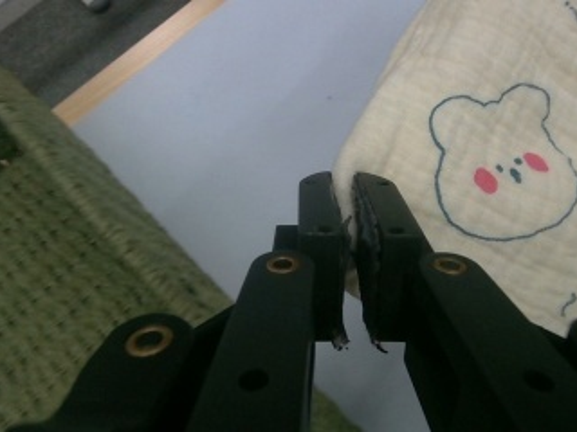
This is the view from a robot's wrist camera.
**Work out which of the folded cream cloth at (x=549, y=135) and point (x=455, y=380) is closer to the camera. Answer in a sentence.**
Point (x=455, y=380) is nearer.

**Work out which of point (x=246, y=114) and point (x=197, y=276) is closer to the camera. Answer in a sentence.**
Point (x=197, y=276) is nearer.

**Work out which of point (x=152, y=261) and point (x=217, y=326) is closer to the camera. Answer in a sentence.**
Point (x=217, y=326) is nearer.

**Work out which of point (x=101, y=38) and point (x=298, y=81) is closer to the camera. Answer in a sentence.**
Point (x=298, y=81) is nearer.

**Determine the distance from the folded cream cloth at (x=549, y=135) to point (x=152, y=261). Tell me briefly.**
Roughly 18.7 centimetres in a straight line.

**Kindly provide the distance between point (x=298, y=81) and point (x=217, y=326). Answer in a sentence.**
I get 25.5 centimetres.

